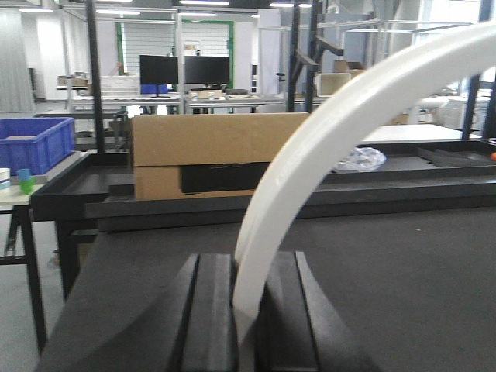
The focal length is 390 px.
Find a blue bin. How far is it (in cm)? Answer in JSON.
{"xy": [35, 142], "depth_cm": 140.1}
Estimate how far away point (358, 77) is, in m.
0.091
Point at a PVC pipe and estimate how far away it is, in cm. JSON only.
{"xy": [310, 148], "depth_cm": 8.1}
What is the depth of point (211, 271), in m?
0.094
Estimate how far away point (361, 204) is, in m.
1.045
